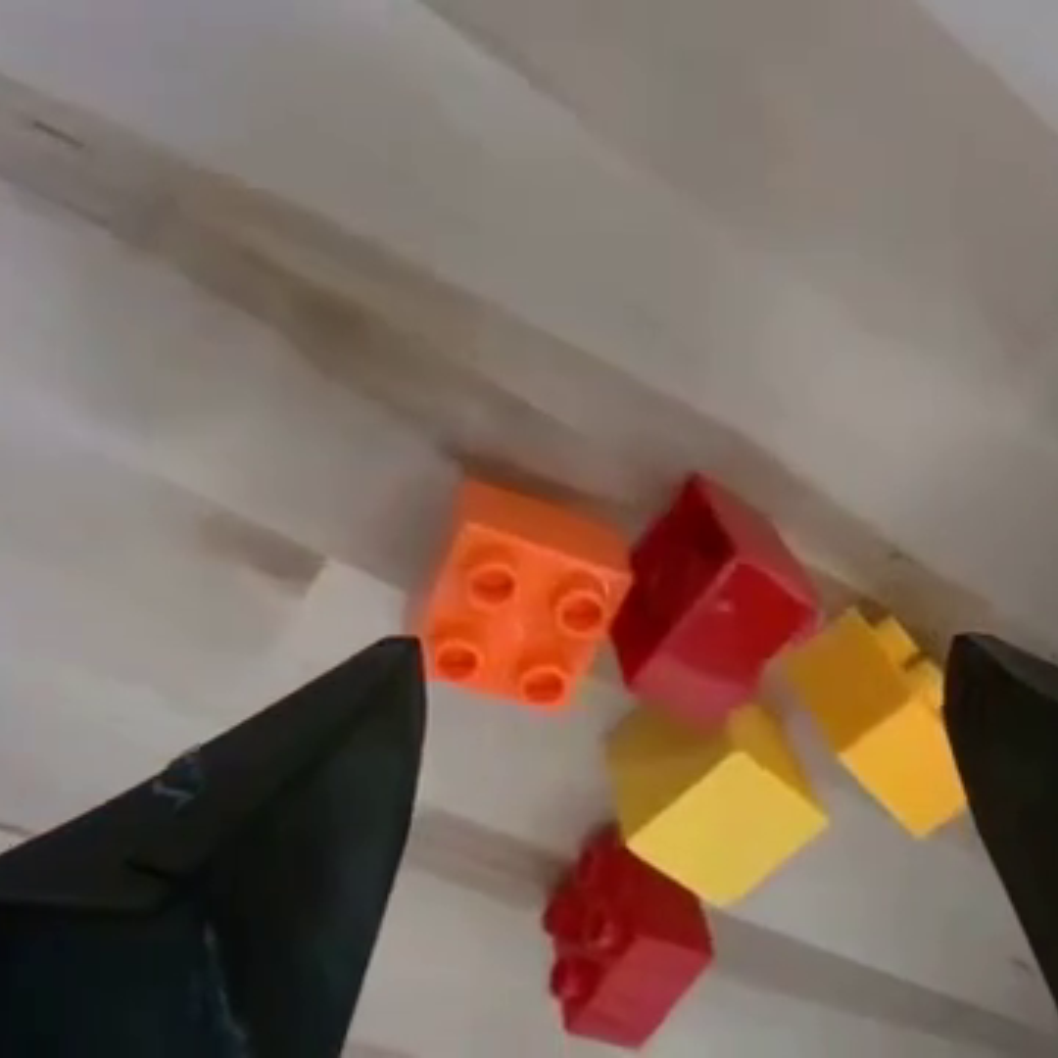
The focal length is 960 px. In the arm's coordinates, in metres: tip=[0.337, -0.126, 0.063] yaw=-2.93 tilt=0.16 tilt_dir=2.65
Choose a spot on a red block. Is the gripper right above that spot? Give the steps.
Red block: at (718, 606)
Where the gripper would land: (628, 442)
Error right in the image ~ 0.012 m
Error up in the image ~ -0.018 m
Image right, in the arm's axes = (cos(yaw), sin(yaw)) = (cos(-2.93), sin(-2.93)) = (-0.978, -0.210)
Image up, in the arm's axes = (-sin(yaw), cos(yaw)) = (0.210, -0.978)
Move = error right * image right + error up * image up = 0.012 * (-0.978, -0.210) + (-0.018) * (0.210, -0.978) = (-0.016, 0.015) m
Goal = tip + move = (0.337, -0.126) + (-0.016, 0.015) = (0.321, -0.111) m
Length of the move = sqrt((-0.016)**2 + 0.015**2) = 0.022 m
Lined up (within 0.02 m)? 0.022 >= 0.02, so no
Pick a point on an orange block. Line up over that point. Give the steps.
Orange block: at (527, 589)
Where the gripper would land: (628, 442)
Error right in the image ~ -0.020 m
Error up in the image ~ -0.017 m
Image right, in the arm's axes = (cos(yaw), sin(yaw)) = (cos(-2.93), sin(-2.93)) = (-0.978, -0.210)
Image up, in the arm's axes = (-sin(yaw), cos(yaw)) = (0.210, -0.978)
Move = error right * image right + error up * image up = -0.020 * (-0.978, -0.210) + (-0.017) * (0.210, -0.978) = (0.016, 0.021) m
Goal = tip + move = (0.337, -0.126) + (0.016, 0.021) = (0.353, -0.105) m
Length of the move = sqrt(0.016**2 + 0.021**2) = 0.026 m
Lined up to begin with (within 0.02 m)? 0.026 >= 0.02, so no
